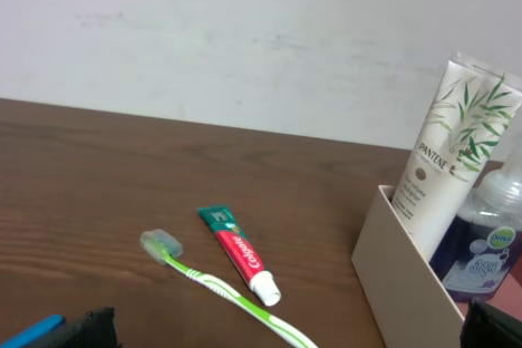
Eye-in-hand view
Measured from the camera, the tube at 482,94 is 23.8 cm away.
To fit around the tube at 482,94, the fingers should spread 5.3 cm.
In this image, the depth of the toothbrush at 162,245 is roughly 32.6 cm.
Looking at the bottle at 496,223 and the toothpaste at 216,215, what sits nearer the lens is the bottle.
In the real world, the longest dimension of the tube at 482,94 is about 12.6 cm.
